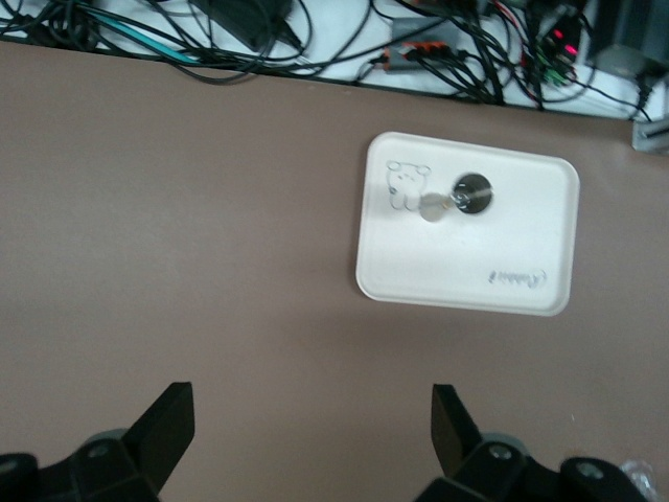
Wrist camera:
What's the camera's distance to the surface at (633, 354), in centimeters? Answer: 59.8 cm
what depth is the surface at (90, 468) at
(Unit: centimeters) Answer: 9.8 cm
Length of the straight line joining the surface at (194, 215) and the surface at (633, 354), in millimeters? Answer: 657 mm
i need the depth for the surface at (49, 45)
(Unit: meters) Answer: 0.483 m
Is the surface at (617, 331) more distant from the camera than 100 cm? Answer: No
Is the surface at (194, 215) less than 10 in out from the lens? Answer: No
